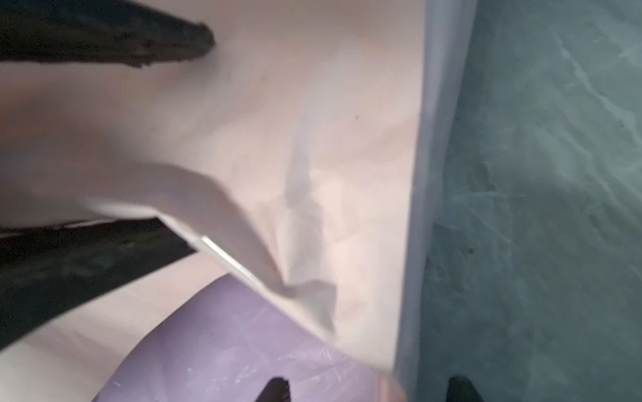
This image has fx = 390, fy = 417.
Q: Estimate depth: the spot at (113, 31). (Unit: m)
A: approx. 0.073 m
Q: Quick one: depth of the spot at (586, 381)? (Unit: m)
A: approx. 0.112 m
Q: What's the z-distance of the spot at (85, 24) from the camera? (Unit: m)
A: approx. 0.070 m
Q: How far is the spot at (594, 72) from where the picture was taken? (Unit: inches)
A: approx. 4.8 in
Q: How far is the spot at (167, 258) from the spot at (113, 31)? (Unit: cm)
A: approx. 4.1 cm
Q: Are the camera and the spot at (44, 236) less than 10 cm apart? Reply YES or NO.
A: YES
